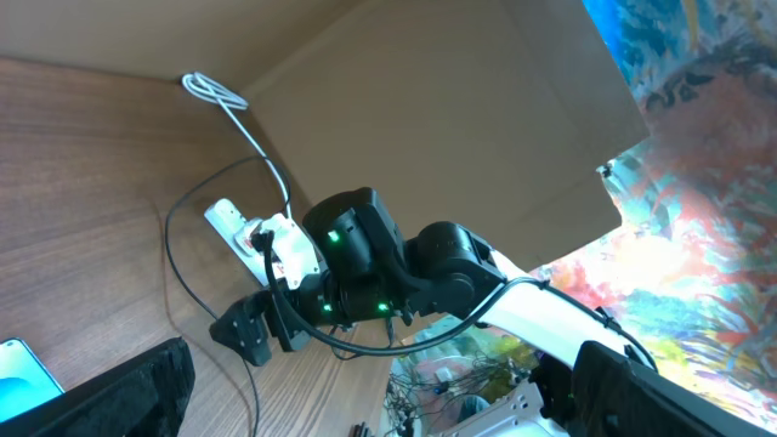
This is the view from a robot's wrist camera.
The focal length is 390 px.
How far forward of the tool tip is the phone near x=30, y=387, along the tool axis in inches?
Answer:
About 6 in
To aim straight at the phone near x=30, y=387, how far up or down in the gripper's frame should the gripper travel in inches?
Answer:
8 in down
Should the TCP slide left or right to align with the phone near x=30, y=387?
Answer:
Left
